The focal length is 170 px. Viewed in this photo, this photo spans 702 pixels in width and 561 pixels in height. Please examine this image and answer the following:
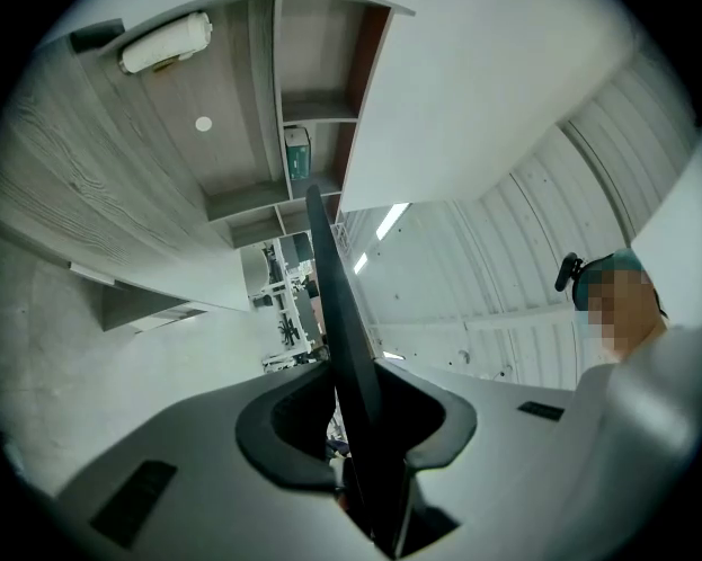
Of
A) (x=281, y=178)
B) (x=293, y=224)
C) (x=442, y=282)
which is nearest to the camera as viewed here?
(x=281, y=178)

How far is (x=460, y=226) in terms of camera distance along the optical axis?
2028mm

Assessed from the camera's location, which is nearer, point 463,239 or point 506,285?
point 506,285

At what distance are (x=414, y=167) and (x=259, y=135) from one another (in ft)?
2.810

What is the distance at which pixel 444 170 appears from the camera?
985 mm

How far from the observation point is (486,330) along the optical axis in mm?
1966

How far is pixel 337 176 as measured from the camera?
72.5 centimetres

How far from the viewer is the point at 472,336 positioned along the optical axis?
2179mm

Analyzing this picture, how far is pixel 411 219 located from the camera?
2.792 meters

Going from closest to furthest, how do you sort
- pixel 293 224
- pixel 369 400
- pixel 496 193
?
pixel 369 400, pixel 293 224, pixel 496 193

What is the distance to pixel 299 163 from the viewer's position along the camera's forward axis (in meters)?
0.558

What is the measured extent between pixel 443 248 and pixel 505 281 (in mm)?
1001

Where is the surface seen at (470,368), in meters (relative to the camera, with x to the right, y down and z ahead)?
(1.942, 1.432, 2.255)

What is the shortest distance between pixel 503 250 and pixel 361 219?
108.99 inches

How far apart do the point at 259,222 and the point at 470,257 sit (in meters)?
2.400

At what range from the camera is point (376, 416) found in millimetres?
80

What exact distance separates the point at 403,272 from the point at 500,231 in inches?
77.23

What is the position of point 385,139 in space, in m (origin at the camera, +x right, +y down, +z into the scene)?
(0.167, -0.671, 0.665)

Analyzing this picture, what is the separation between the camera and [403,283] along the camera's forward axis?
11.341ft

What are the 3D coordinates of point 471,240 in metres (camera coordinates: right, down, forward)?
(1.576, -0.526, 1.938)

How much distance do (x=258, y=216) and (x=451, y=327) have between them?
293.4 centimetres

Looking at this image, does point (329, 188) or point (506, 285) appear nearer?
point (329, 188)
